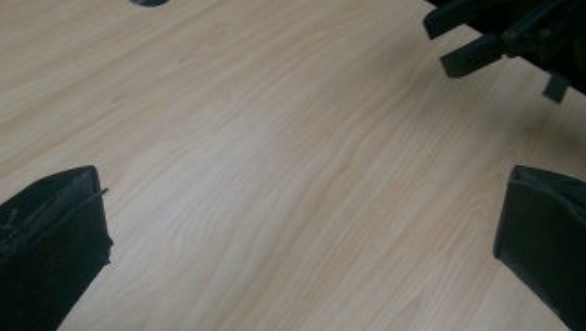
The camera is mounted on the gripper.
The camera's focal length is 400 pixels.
In this picture, how far from the camera is pixel (121,191), in metres? Roughly is fine. Number only.

0.30

Depth order question: does pixel (195,217) come after pixel (153,88) going away from the camera? (Y/N)

N

How much distance separates the camera from pixel (97,300), in metres? Roughly is fine. Number only.

0.25

Can you tell if pixel (128,210) is closer to the camera than pixel (253,4)? (Y/N)

Y

